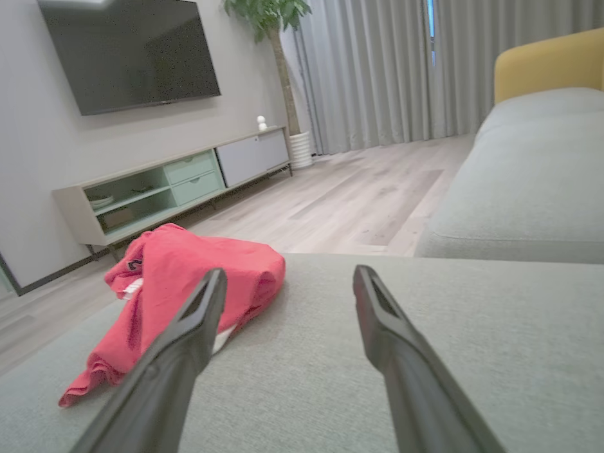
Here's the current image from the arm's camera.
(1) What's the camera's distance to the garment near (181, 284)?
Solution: 32.9cm.
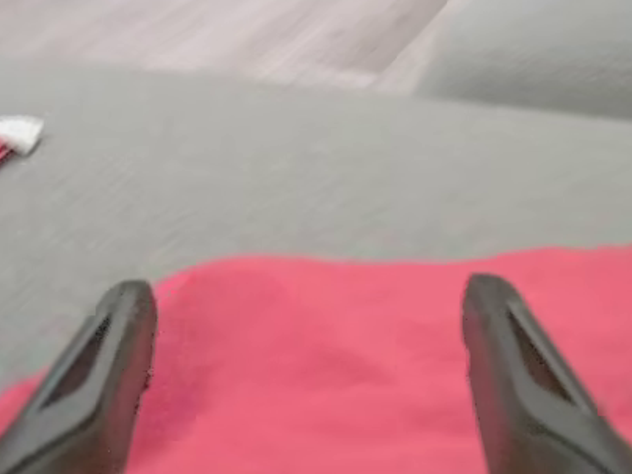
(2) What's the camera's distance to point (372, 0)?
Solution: 155.2cm.
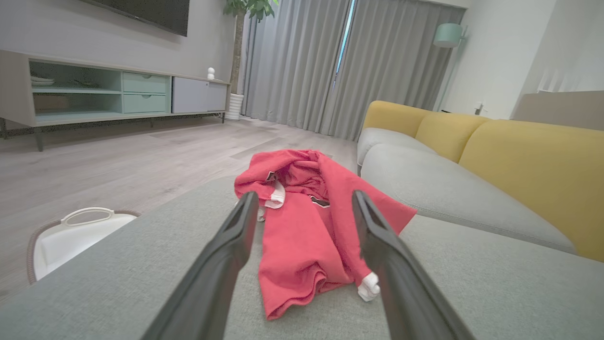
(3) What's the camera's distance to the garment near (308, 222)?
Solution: 26.2cm.
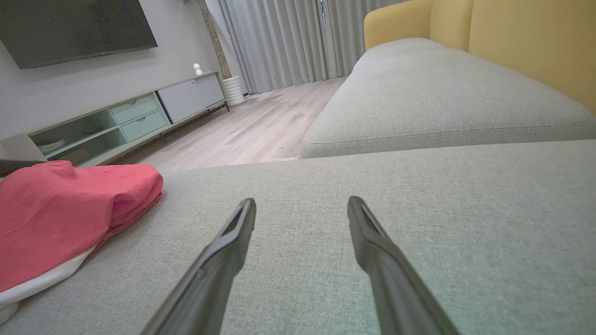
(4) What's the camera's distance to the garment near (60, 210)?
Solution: 23.2cm.
